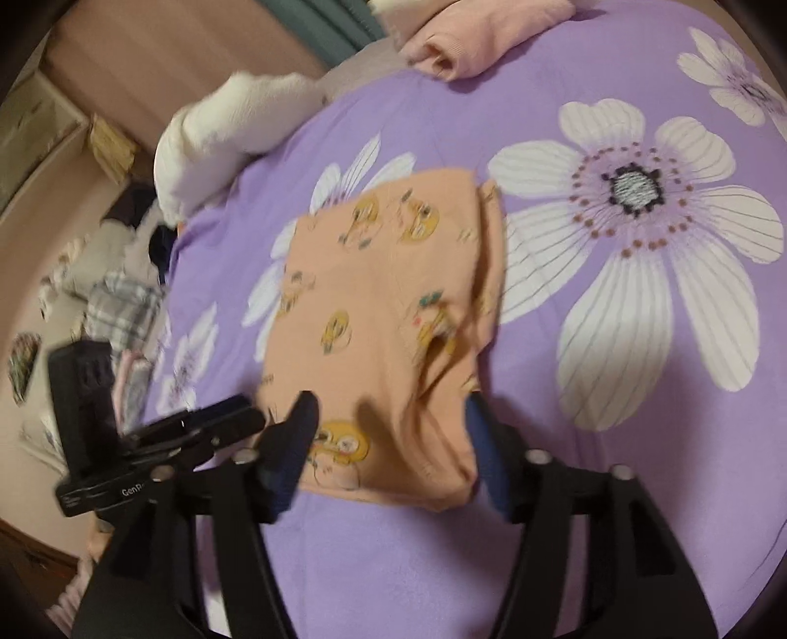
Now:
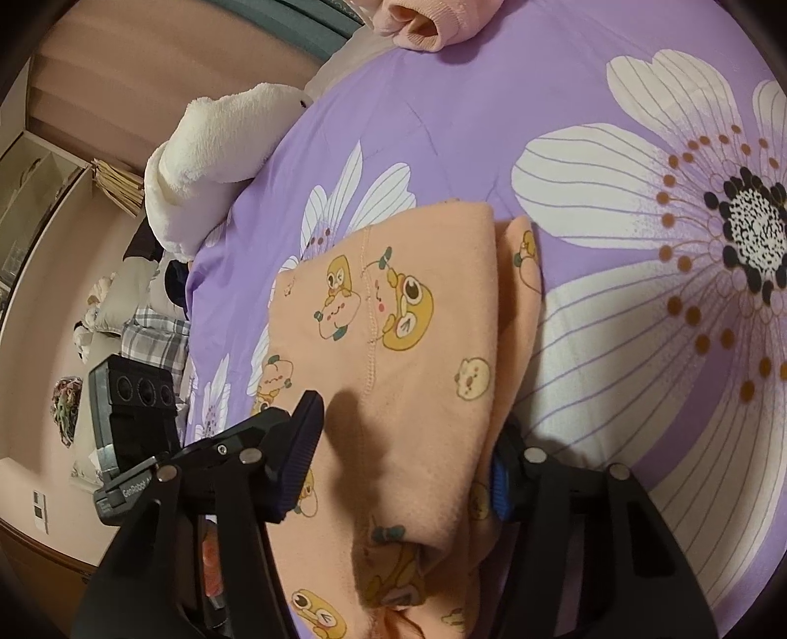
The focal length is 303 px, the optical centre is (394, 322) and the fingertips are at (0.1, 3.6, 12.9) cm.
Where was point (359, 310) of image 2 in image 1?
[382, 228]
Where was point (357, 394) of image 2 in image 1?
[379, 273]
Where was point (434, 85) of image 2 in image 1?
[442, 104]
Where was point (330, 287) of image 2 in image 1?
[355, 219]
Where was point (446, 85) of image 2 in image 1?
[451, 105]
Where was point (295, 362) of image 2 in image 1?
[317, 272]
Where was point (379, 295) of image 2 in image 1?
[401, 216]
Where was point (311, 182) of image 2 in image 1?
[327, 160]
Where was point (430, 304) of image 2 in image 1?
[437, 217]
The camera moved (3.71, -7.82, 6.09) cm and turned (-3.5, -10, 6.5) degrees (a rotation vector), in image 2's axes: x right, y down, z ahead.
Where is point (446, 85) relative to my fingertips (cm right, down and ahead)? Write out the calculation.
In image 1: (451, 105)
Lens distortion: too large to triangulate
Estimated depth ≈ 17.1 cm
Right of the camera ≈ 3.8 cm
Down from the camera ≈ -17.5 cm
From the fingertips = (right, down, depth) - fingertips = (3.8, -17.5, 17.1) - (0.1, 3.6, 12.9) = (3.7, -21.1, 4.2) cm
Between the fingers? no
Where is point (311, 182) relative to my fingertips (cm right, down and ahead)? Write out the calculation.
In image 1: (327, 160)
Lens distortion: too large to triangulate
Estimated depth ≈ 29.7 cm
Right of the camera ≈ -9.1 cm
Down from the camera ≈ -15.3 cm
From the fingertips = (right, down, depth) - fingertips = (-9.1, -15.3, 29.7) - (0.1, 3.6, 12.9) = (-9.2, -18.9, 16.8) cm
Between the fingers? no
